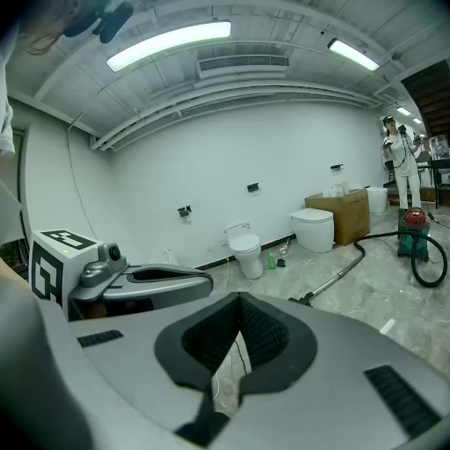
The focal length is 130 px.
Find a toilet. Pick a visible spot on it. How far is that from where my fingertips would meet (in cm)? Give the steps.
Where the fingertips would meet: pixel (230, 287), depth ≈ 10.7 cm
Toilet: pixel (244, 246), depth ≈ 144.8 cm
Ahead = object depth - fingertip depth = 144.8 - 10.7 = 134.1 cm
Right of the fingertips ≈ 7.0 cm
Down from the fingertips ≈ 18.8 cm
Distance = sqrt(ahead^2 + right^2 + down^2) = sqrt(134.1^2 + 7.0^2 + 18.8^2) = 135.6 cm
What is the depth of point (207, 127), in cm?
184.2
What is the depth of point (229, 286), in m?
1.535
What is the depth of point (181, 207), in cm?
199.9
